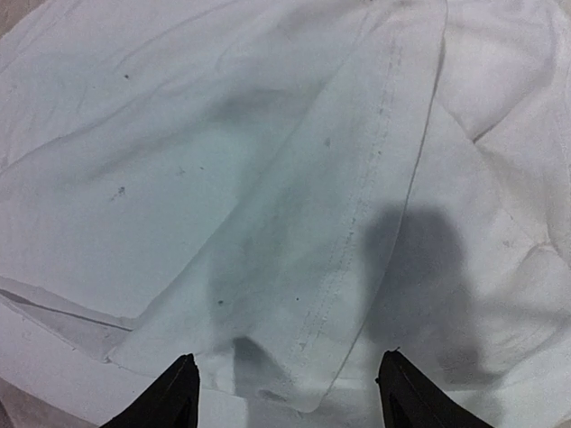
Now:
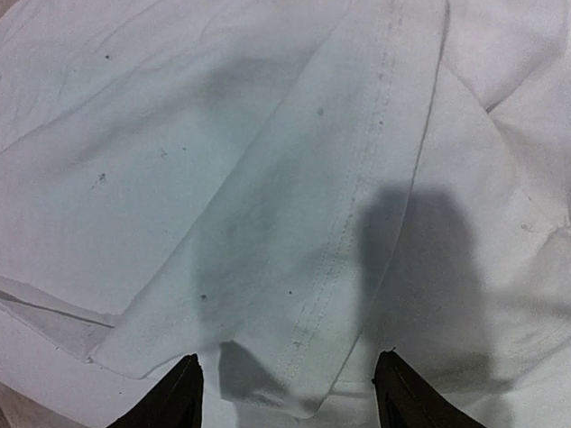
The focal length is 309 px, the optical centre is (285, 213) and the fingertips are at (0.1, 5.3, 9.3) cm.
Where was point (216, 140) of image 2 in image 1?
[232, 162]
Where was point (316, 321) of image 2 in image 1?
[319, 324]
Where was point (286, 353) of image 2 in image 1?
[292, 353]
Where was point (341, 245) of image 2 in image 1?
[343, 258]
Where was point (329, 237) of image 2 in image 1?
[332, 251]
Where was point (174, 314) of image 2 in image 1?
[192, 317]
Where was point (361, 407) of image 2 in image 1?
[359, 402]
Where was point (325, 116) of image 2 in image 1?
[331, 146]
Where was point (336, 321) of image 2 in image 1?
[337, 324]
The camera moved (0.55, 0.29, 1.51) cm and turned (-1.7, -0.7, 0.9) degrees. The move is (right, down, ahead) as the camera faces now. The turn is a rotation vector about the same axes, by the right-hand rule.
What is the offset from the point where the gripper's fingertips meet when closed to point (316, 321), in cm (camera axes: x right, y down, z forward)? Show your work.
Match in image 1: (319, 324)
Lens distortion: small
Corrected for the turn = (319, 324) rotated by (1.7, 0.7, -0.9) degrees = (324, 313)
Disparity in x = 324 - 316 = 8 px, too small to triangulate
Estimated depth: about 10.3 cm
Right of the camera: about 1.1 cm
Down from the camera: about 3.8 cm
Offset = (right, down, depth) - fingertips = (1.1, 3.8, 10.3) - (0.1, 5.3, 9.3) = (1.0, -1.5, 1.0) cm
Between the fingers? no
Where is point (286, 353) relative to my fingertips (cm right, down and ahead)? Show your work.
Match in image 1: (292, 353)
Lens distortion: too large to triangulate
Estimated depth: about 10.6 cm
Right of the camera: about 0.0 cm
Down from the camera: about 5.2 cm
Offset = (right, down, depth) - fingertips = (0.0, 5.2, 10.6) - (0.1, 5.3, 9.3) = (-0.1, -0.1, 1.3) cm
Between the fingers? maybe
